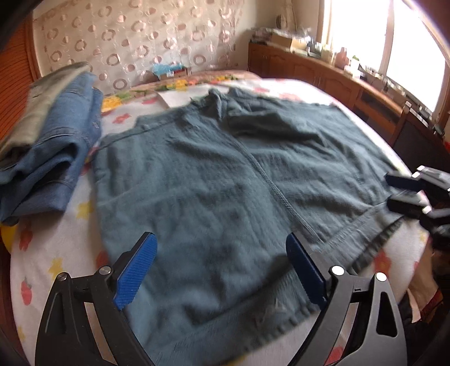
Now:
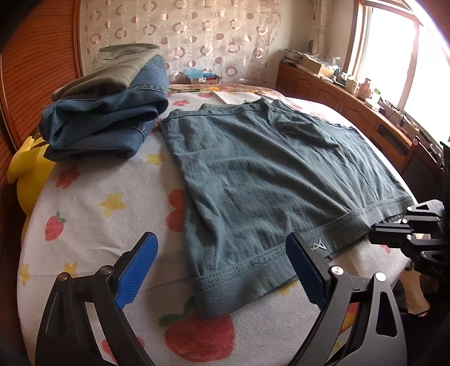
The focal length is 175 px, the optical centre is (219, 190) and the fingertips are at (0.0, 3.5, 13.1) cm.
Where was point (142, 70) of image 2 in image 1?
[51, 110]
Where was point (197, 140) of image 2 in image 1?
[121, 177]
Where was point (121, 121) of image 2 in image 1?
[40, 180]
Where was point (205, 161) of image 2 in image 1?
[125, 210]
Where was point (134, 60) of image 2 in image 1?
[41, 102]
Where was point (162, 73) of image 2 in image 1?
[77, 102]
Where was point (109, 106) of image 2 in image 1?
[23, 171]
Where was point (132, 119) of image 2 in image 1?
[50, 174]
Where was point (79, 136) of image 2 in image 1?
[15, 205]
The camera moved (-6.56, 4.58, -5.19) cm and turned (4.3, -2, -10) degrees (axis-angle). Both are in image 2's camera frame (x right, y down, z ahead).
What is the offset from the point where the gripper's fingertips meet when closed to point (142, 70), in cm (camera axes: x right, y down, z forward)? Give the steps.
Same point in image 1: (51, 110)
Lens distortion: too large to triangulate
Estimated depth ≈ 17.7 cm
Right of the camera ≈ -10.5 cm
Down from the camera ≈ -16.1 cm
From the fingertips = (right, down, depth) - fingertips = (-10.5, -16.1, 17.7) - (0.0, 3.5, 13.1) = (-10.5, -19.6, 4.6) cm
Between the fingers? no
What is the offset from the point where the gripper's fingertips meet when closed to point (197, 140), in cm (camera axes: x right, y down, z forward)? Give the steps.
Same point in image 1: (121, 177)
Lens distortion: too large to triangulate
Estimated depth ≈ 22.0 cm
Right of the camera ≈ -2.9 cm
Down from the camera ≈ -6.4 cm
From the fingertips = (right, down, depth) - fingertips = (-2.9, -6.4, 22.0) - (0.0, 3.5, 13.1) = (-2.9, -9.9, 8.9) cm
Between the fingers? no
